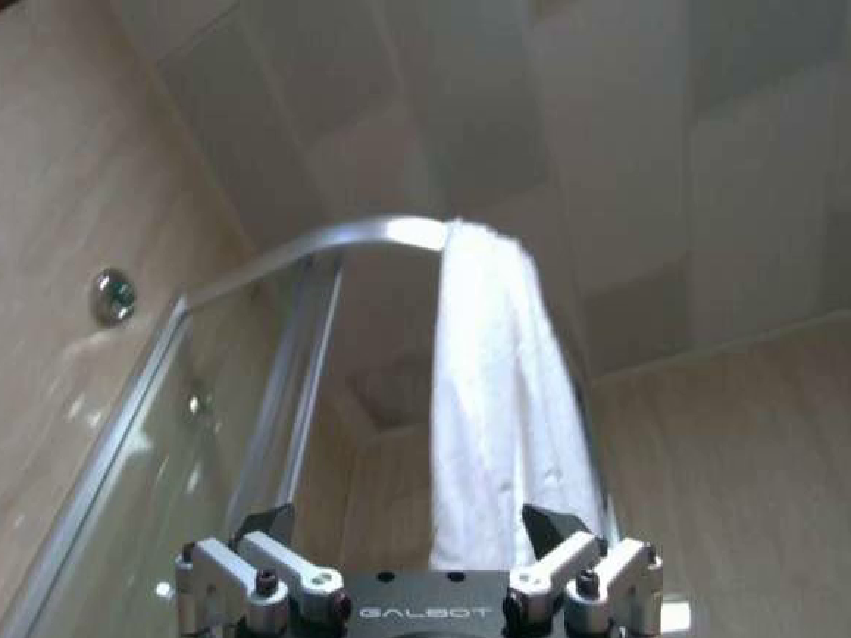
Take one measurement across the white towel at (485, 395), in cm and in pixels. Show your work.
Physical span ≈ 21.1 cm
Endpoints: (433, 395), (574, 396)
Span in pixels = √((574 − 433)² + (396 − 395)²) = 141 px
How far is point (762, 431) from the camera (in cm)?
129.3
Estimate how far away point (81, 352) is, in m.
0.922
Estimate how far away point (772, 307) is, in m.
1.383
